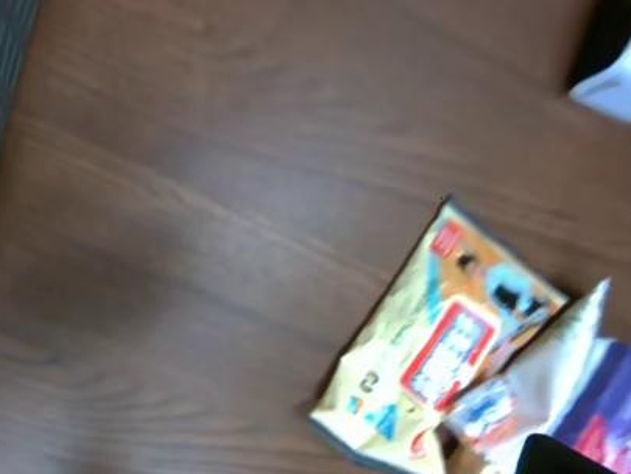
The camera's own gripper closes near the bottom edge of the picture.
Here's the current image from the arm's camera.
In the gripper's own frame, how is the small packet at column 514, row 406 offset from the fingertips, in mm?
Right 215 millimeters, down 194 millimeters and forward 248 millimeters.
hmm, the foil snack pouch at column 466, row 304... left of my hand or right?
Right.
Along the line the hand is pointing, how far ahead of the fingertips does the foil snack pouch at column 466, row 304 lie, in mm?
~299 millimeters.
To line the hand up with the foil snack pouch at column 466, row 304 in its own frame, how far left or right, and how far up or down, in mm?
Right 183 millimeters and down 130 millimeters.
